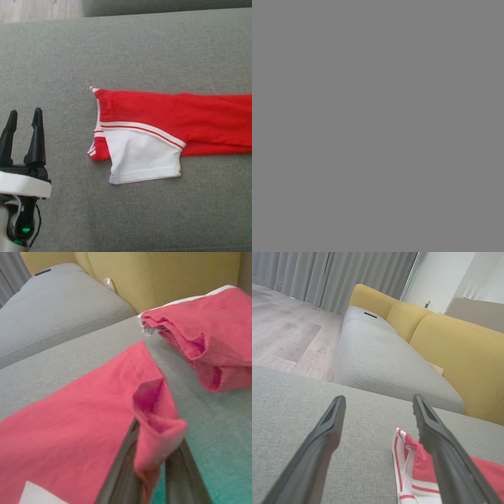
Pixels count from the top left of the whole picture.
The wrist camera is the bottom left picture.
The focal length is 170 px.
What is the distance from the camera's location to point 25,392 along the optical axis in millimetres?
230

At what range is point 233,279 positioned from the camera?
0.489 meters

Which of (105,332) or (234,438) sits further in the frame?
(105,332)

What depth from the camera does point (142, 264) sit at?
1.478ft

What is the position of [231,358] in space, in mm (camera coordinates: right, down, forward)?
(75, -15, 115)

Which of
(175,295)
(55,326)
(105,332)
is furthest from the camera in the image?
(55,326)

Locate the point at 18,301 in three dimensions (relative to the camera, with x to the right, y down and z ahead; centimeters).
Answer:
(-46.8, -33.4, 85.1)

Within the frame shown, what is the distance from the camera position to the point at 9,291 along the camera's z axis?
10.350 feet

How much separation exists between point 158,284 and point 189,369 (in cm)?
36.7

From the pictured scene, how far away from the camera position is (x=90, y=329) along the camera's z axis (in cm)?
52.6

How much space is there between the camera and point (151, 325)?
0.180 meters

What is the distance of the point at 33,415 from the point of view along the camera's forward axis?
15.0 centimetres

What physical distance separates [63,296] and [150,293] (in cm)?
37.8

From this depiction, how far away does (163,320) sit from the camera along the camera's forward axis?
0.536 feet

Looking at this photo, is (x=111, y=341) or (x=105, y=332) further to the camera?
(x=105, y=332)

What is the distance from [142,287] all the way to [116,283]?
29.8cm

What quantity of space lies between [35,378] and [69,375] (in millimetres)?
54
